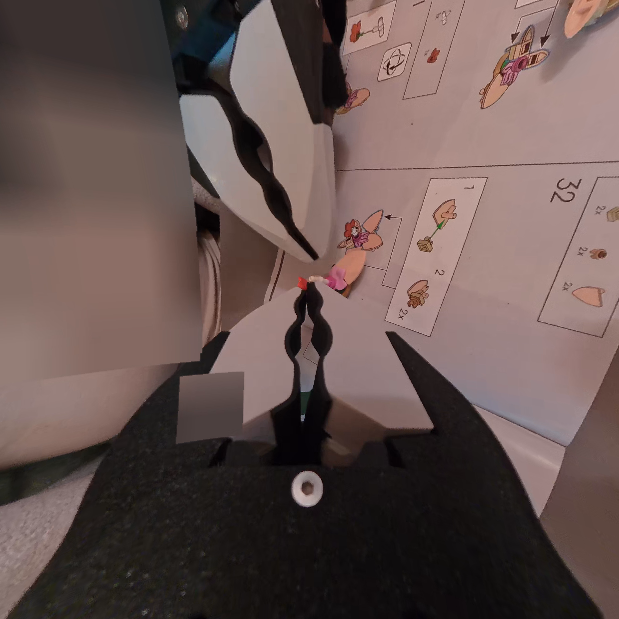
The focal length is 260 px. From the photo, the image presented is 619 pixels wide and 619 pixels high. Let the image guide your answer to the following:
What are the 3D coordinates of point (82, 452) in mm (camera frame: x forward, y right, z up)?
(247, -216, -135)

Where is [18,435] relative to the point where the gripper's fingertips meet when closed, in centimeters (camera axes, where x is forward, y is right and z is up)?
(4.3, -20.7, -10.1)

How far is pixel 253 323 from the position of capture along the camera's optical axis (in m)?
0.099

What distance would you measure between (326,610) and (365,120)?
0.645 feet

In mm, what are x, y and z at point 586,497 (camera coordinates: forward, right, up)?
(92, 98, -67)

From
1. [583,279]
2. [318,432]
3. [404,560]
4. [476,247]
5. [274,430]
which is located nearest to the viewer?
[404,560]

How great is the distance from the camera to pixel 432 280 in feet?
0.417

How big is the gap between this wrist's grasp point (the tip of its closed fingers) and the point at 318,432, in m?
0.087

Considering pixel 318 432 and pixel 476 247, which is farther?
pixel 318 432

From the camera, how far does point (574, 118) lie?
3.85 inches

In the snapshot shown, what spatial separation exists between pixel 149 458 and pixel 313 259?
106mm

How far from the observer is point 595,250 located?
0.093m

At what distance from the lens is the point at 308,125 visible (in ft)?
0.329

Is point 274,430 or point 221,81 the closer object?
point 274,430

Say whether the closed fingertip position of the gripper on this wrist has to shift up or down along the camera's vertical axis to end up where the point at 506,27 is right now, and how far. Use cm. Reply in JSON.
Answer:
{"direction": "up", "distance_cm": 11.1}

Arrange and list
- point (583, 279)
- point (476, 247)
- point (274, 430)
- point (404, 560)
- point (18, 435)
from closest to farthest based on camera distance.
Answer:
1. point (404, 560)
2. point (274, 430)
3. point (583, 279)
4. point (476, 247)
5. point (18, 435)

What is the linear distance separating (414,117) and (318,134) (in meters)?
0.070

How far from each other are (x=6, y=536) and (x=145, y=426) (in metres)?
0.202

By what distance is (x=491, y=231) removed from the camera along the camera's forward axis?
11.3 cm

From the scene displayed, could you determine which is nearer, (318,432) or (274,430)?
(274,430)

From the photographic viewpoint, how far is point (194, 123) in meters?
0.117

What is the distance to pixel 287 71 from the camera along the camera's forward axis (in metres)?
0.095

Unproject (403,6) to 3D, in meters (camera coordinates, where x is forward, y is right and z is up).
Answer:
(0.142, 0.051, 0.165)

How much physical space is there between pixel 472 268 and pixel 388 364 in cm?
7.0

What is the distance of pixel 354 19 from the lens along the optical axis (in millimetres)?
161

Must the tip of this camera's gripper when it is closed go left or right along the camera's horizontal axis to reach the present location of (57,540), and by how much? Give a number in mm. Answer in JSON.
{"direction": "left", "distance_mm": 160}

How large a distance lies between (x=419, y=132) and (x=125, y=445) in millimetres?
174
